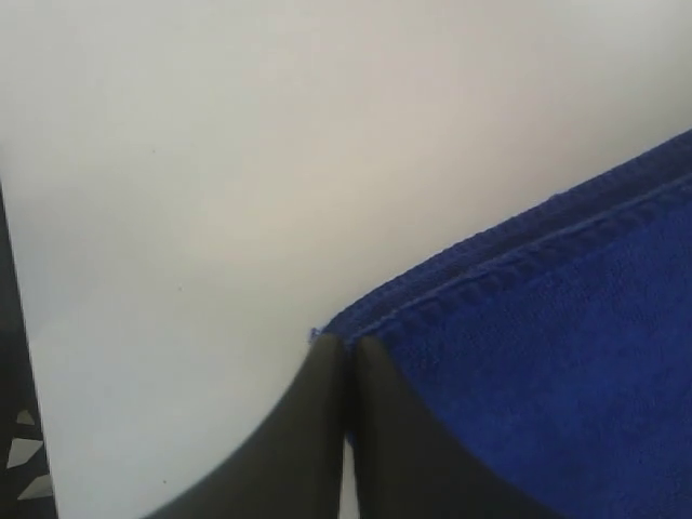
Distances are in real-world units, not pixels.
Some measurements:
The vector from point (294, 233) to point (384, 144) has a length of fifty-six millimetres.
From the camera, point (25, 288) is more distant than point (452, 104) by thirty-six millimetres.
The difference in camera distance, point (36, 247) minus point (384, 144), is thirty-seven millimetres.
The distance between the camera and point (181, 251) comes out to two hundred fifty millimetres.
Point (181, 251) lies at a distance from point (36, 247) of about eighty-three millimetres.
Point (597, 58) lies at roughly two hundred eighteen millimetres from the camera.
The camera is separated from point (294, 233) by two hundred thirty-seven millimetres.
Point (452, 104) lies at a distance from point (597, 58) of about fifty-nine millimetres.
